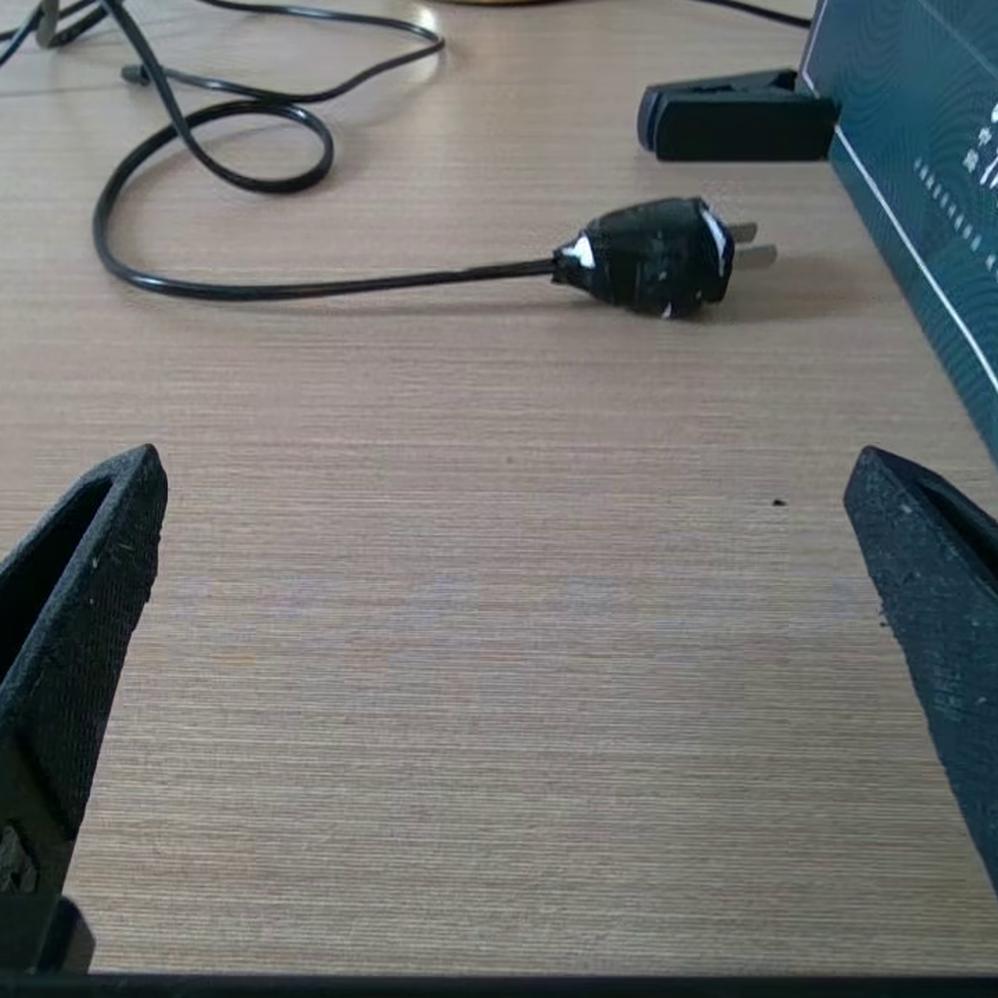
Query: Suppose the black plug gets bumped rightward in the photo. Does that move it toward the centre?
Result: no
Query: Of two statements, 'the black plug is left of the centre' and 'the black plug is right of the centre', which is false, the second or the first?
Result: the first
